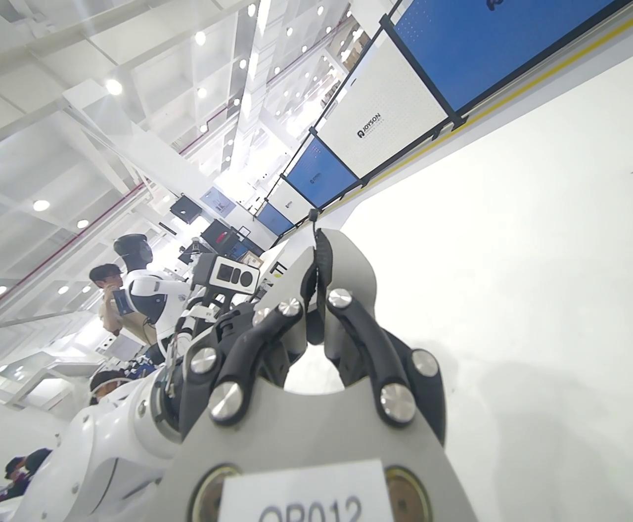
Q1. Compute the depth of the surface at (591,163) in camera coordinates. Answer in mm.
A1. 220 mm.

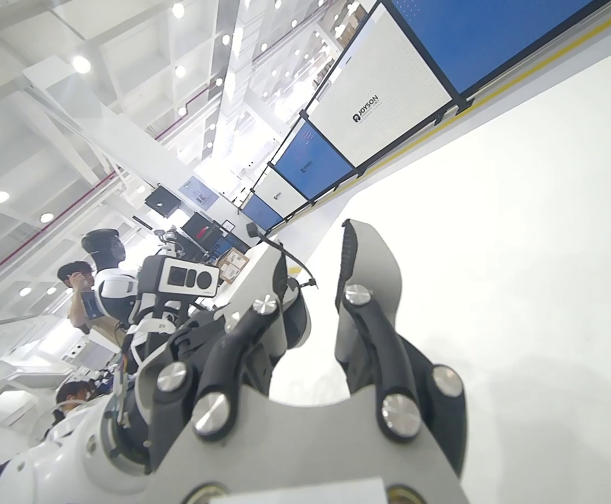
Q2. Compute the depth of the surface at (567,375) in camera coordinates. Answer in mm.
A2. 139 mm.

